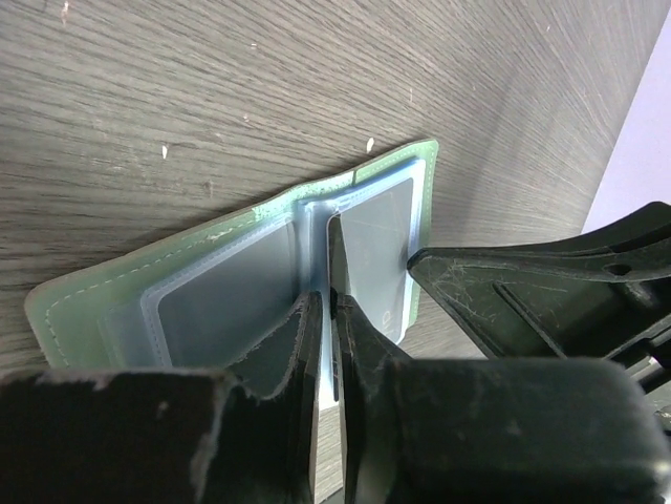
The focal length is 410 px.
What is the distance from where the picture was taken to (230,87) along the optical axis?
10.5 centimetres

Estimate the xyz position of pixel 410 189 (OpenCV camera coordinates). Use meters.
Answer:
(0.031, -0.027, 0.174)

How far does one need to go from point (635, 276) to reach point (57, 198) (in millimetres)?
185

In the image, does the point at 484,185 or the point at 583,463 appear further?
the point at 484,185

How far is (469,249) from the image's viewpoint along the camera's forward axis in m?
0.182

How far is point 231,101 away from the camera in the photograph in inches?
4.21

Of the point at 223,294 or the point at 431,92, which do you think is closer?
the point at 223,294

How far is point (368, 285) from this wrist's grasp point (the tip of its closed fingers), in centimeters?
2.7

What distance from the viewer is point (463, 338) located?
32.2 cm

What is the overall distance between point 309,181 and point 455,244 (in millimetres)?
137

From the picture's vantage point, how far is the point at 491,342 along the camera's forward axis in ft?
0.591

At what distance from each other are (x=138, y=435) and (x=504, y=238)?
0.318m

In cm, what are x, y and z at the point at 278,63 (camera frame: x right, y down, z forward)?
(-1.6, -5.3, 11.4)

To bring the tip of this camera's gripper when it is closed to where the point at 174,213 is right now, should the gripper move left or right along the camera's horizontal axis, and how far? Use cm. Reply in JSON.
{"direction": "left", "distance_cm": 3.8}

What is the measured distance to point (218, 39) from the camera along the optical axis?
3.90 inches

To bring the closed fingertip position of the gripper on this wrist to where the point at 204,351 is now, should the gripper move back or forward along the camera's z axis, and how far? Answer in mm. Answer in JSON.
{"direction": "back", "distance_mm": 30}

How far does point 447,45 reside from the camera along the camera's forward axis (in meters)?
0.172

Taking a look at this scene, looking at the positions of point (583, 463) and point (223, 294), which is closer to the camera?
point (583, 463)

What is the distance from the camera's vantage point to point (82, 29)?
79 millimetres

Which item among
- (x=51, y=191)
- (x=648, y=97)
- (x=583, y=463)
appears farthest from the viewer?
(x=648, y=97)

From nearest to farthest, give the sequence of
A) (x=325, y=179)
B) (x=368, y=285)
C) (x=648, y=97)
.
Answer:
(x=325, y=179) → (x=368, y=285) → (x=648, y=97)

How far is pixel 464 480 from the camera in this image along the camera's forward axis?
2.9cm

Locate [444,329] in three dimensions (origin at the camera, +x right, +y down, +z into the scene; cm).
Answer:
(7.3, 5.1, 28.0)

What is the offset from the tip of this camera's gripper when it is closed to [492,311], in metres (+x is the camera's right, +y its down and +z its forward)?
(0.070, 0.006, 0.026)

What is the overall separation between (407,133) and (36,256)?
0.446ft

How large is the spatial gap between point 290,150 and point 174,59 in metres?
0.043

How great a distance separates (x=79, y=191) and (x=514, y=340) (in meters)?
0.169
